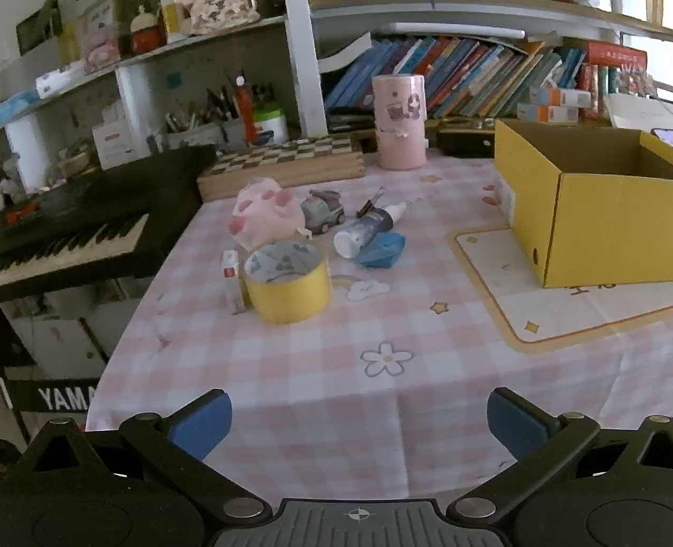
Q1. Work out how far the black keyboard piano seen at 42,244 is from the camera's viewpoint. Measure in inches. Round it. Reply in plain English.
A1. 25 inches, roughly.

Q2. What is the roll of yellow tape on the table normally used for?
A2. It is normally used for sticking or sealing things together.

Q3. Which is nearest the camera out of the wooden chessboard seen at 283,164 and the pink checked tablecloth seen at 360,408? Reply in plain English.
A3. That would be the pink checked tablecloth.

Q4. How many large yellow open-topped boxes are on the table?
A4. There is one large yellow open-topped box on the table.

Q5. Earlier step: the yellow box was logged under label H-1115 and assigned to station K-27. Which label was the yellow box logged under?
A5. The yellow box was logged under label H-1115.

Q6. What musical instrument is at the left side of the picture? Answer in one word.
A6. Keyboard

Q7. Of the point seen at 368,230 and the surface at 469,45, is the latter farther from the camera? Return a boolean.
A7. true

